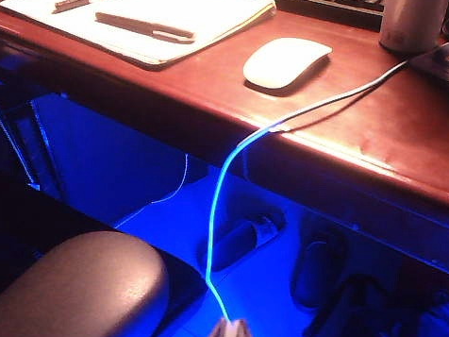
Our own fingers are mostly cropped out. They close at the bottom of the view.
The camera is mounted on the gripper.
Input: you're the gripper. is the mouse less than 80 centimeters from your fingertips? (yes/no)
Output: yes
